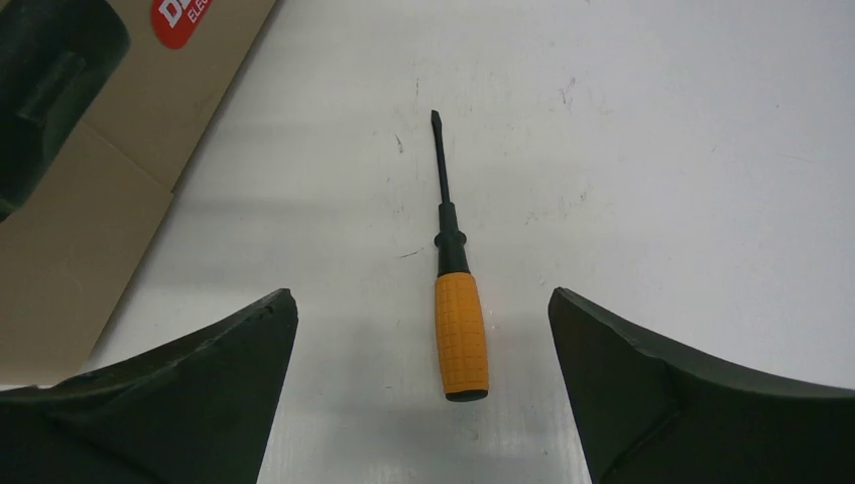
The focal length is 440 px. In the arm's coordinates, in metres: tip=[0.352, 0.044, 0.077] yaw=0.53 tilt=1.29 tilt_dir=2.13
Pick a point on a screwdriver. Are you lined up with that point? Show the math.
Screwdriver: pixel (451, 252)
Spot straight below the gripper: (435, 329)
Gap right in the image: about 0.007 m
Gap up in the image: about 0.040 m
Image right, in the arm's axes = (cos(yaw), sin(yaw)) = (cos(0.53), sin(0.53)) = (0.863, 0.506)
Image up, in the arm's axes = (-sin(yaw), cos(yaw)) = (-0.506, 0.863)
Move = gap right * image right + gap up * image up = 0.007 * (0.863, 0.506) + 0.040 * (-0.506, 0.863) = (-0.014, 0.038) m
New position = tip + move = (0.352, 0.044) + (-0.014, 0.038) = (0.338, 0.082) m
Distance to move = sqrt((-0.014)^2 + 0.038^2) = 0.040 m
Lined up (within 0.02 m)? 0.040 >= 0.02, so no
